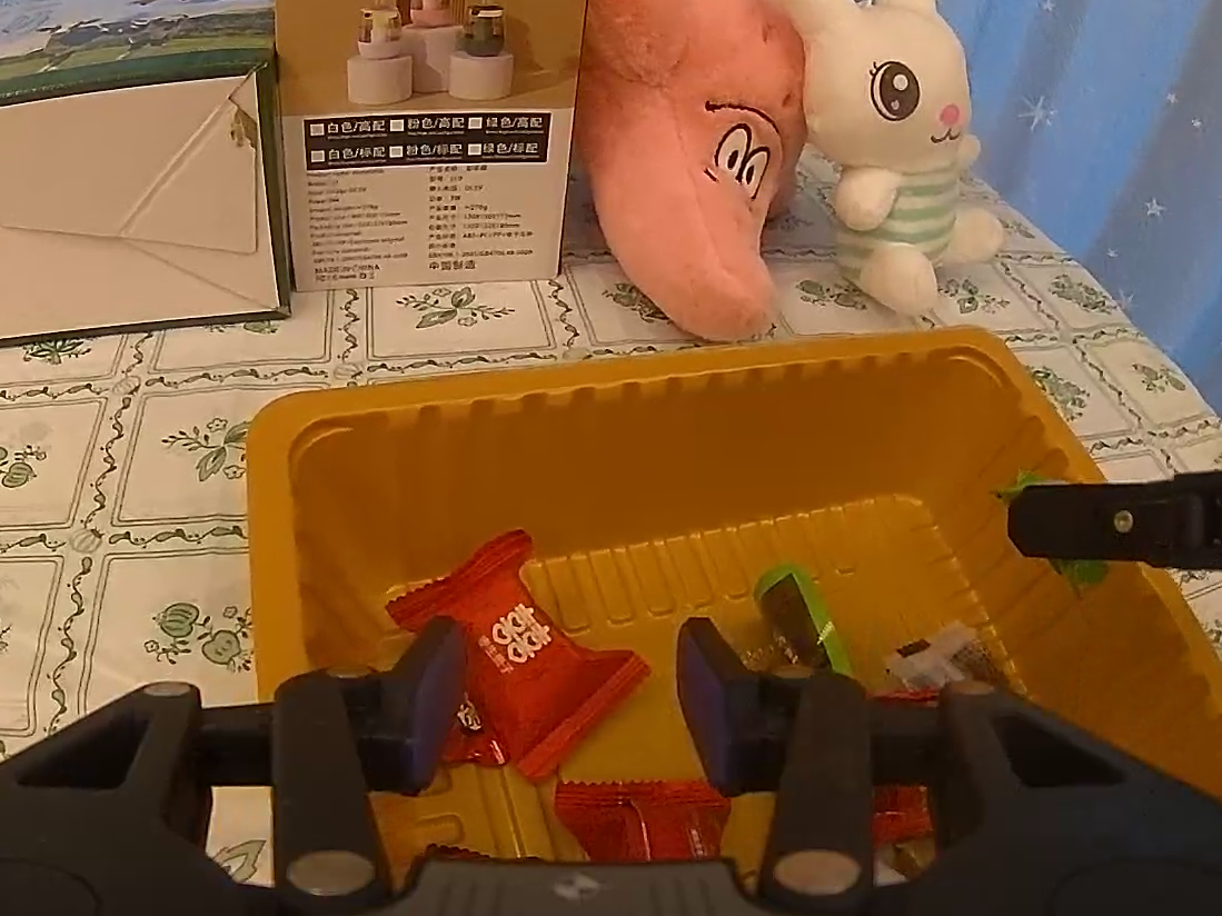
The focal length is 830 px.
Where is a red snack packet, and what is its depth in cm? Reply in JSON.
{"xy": [537, 692], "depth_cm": 22.5}
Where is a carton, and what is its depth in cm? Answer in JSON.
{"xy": [426, 5], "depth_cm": 30.4}
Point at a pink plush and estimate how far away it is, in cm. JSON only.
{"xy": [692, 125], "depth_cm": 37.5}
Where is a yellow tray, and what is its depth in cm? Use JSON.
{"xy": [661, 480], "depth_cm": 27.7}
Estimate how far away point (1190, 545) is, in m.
0.13
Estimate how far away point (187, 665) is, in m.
0.24
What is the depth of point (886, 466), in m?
0.31
